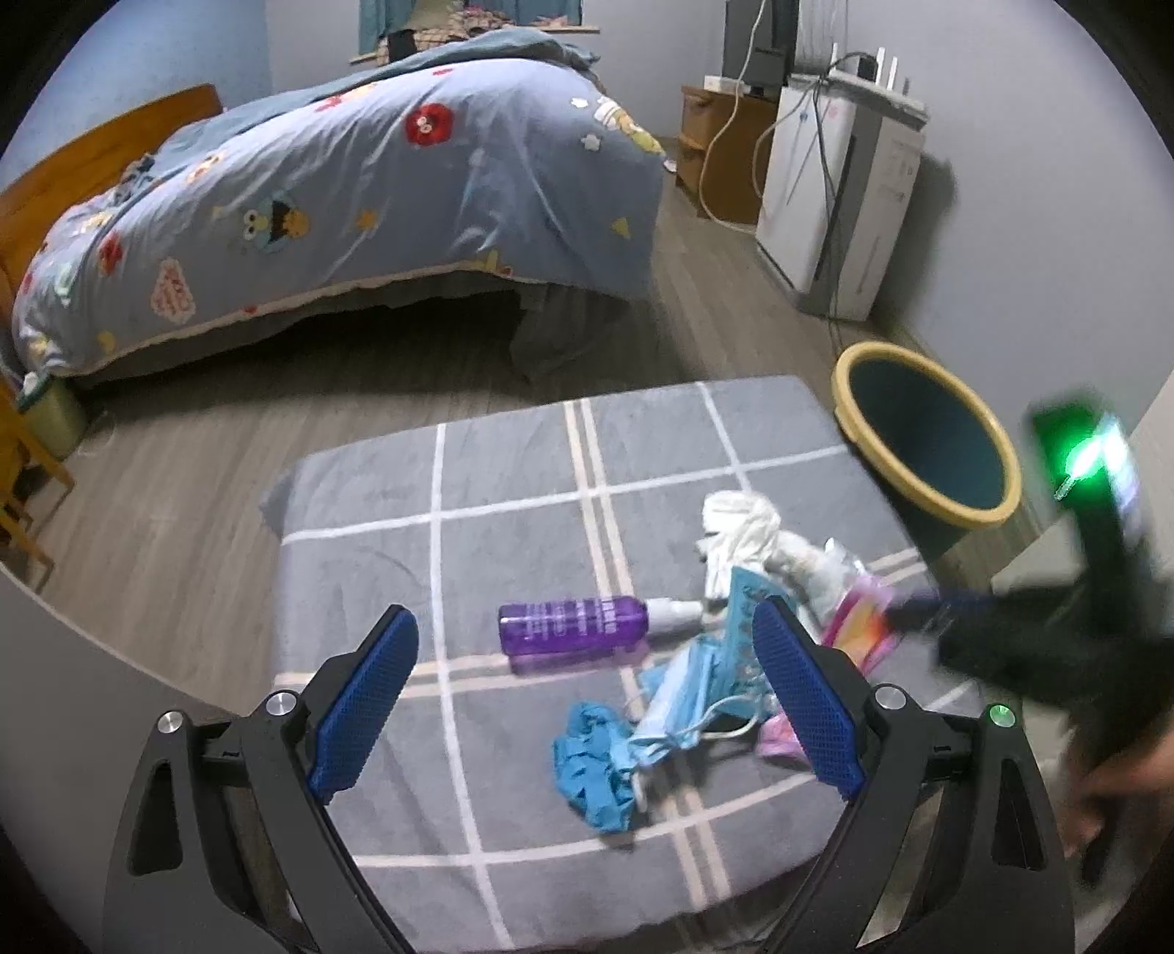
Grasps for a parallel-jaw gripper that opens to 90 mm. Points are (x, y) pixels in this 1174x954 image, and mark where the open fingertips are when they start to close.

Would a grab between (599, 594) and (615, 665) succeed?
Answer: Yes

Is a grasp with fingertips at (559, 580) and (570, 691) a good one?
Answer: Yes

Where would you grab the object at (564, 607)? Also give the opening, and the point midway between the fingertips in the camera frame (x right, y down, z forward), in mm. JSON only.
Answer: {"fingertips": [[599, 591], [609, 668]], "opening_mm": 52, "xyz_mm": [10, 91, 273]}

